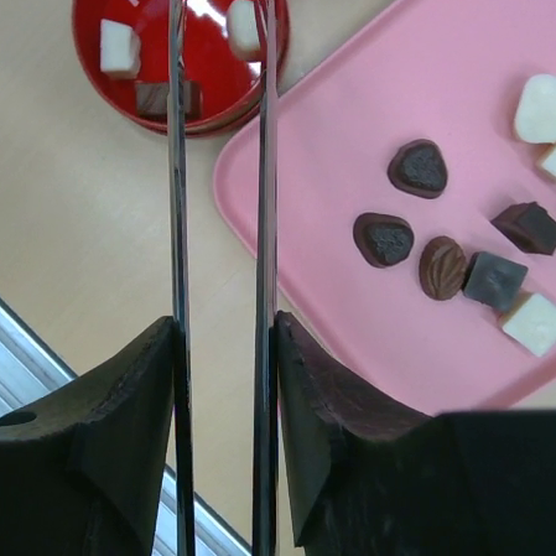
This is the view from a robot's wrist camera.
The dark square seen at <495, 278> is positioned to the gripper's right.
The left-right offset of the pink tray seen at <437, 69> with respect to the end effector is 11.1 cm to the right.
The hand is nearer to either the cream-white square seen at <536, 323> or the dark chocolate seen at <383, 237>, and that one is the dark chocolate.
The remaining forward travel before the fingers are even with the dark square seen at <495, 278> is 7.7 cm.
